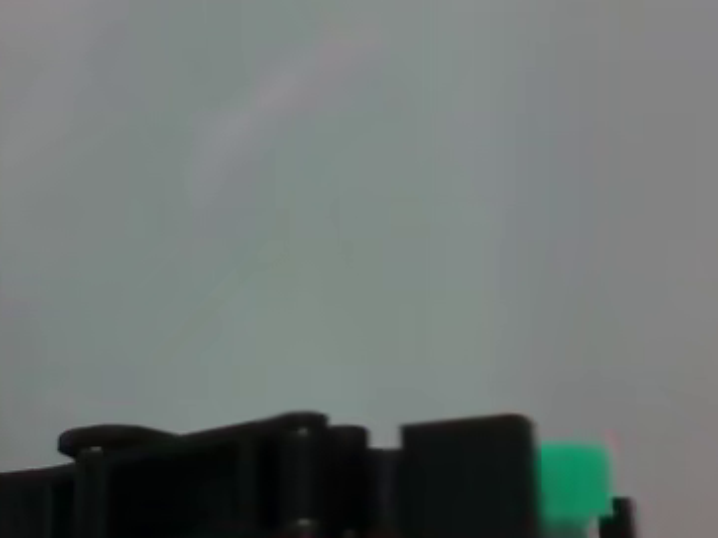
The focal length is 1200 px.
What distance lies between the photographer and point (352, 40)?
72.3 centimetres

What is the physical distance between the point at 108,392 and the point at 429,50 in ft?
1.293

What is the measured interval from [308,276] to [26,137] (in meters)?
0.327

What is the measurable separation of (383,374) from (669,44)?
0.832 feet

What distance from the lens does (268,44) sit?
0.772m

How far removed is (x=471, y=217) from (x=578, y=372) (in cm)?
10.5

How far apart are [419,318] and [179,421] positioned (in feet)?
0.800

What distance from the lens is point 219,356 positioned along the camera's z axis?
830mm

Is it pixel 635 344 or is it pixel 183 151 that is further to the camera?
pixel 183 151

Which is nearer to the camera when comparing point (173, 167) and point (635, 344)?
point (635, 344)

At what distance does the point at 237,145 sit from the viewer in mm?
800

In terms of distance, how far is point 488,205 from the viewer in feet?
2.181

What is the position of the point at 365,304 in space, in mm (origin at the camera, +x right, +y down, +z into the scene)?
(4, 22, 732)

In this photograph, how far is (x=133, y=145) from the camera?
87.4 centimetres

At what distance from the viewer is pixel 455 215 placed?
2.232 ft

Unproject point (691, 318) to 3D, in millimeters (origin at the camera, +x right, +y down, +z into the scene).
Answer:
(157, 24, 588)

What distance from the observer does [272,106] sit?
774mm

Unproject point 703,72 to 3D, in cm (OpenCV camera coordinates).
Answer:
(15.7, -9.0, 57.6)

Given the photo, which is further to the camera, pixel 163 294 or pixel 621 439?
pixel 163 294

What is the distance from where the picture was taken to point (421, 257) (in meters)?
0.700

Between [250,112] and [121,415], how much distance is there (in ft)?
0.884
